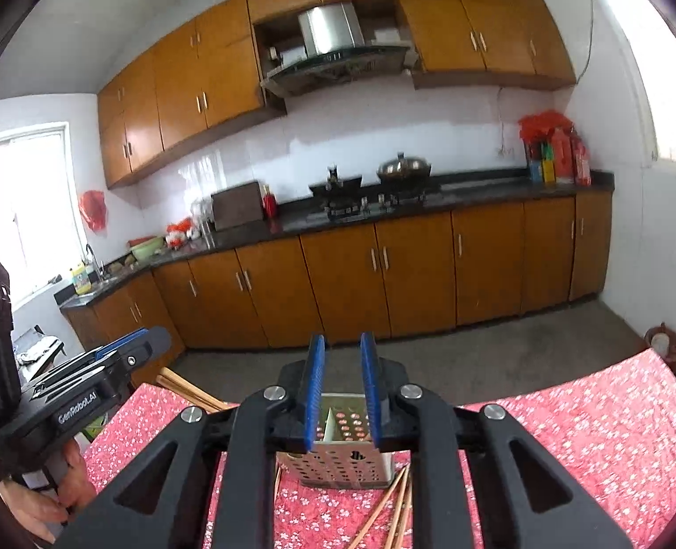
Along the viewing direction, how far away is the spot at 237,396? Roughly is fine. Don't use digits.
one thousand three hundred forty-four millimetres
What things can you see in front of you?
I can see wooden cabinets, a dark countertop with a stove and pans, a range hood, a perforated holder, wooden sticks, a patterned tablecloth, and another gripper held by a hand.
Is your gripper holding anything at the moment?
No, the gripper's jaws are open with nothing held between them.
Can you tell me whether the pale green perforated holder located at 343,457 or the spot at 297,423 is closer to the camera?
the spot at 297,423
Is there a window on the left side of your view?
Yes, there is.
